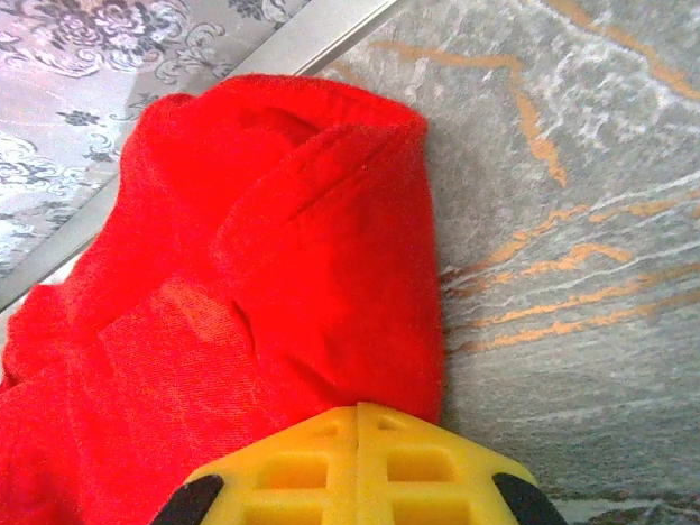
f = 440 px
the spot at x=461, y=440 depth value	7.4 centimeters.
the spot at x=131, y=202 depth value	15.6 centimeters.
the spot at x=17, y=251 depth value	29.4 centimeters.
the spot at x=47, y=74 depth value	15.2 centimeters.
the spot at x=642, y=268 depth value	7.0 centimeters.
the spot at x=595, y=176 depth value	7.5 centimeters.
3D distance between the spot at x=595, y=176 and the spot at x=17, y=251	34.6 centimeters.
